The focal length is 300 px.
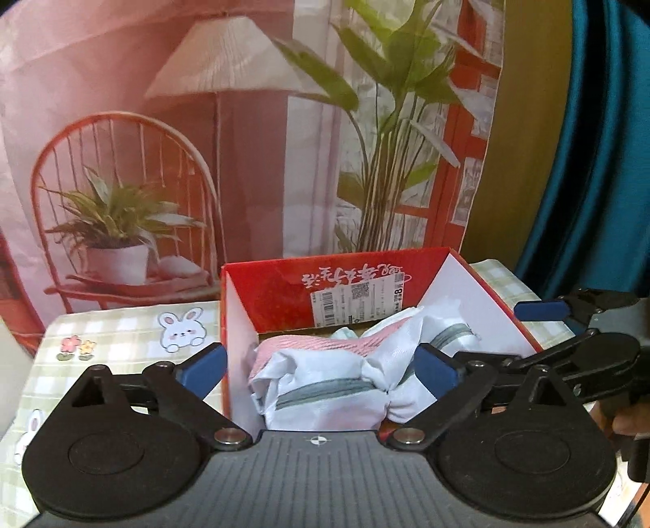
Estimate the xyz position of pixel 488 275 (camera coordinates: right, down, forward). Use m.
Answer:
(0.357, 0.015, 0.557)

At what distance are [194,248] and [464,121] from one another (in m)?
0.55

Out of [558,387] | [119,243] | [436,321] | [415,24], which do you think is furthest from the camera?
[119,243]

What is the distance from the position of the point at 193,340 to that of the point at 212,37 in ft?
1.46

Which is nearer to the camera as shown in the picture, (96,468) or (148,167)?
(96,468)

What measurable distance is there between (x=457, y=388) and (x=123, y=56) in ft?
1.76

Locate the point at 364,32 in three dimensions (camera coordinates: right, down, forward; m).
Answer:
(0.072, -0.358, 0.350)

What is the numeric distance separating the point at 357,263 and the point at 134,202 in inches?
15.26

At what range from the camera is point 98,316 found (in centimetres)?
41.1

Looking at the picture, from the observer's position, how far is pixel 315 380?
206 millimetres

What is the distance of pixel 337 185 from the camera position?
1.644 ft

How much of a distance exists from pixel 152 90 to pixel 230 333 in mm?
377

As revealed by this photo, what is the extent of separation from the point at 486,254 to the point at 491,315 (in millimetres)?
431

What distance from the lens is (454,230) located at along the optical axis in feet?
1.92

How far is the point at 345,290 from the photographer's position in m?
0.39

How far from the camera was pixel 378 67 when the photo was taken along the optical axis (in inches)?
15.22

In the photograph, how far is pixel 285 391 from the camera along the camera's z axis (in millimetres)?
212

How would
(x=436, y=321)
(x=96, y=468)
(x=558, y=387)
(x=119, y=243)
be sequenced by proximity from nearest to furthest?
(x=96, y=468) → (x=558, y=387) → (x=436, y=321) → (x=119, y=243)

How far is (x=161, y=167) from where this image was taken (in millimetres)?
421

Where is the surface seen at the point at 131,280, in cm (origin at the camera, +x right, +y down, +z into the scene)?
(-37.2, 2.5, 52.3)

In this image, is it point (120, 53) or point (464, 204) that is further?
point (464, 204)

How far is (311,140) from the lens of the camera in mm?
447
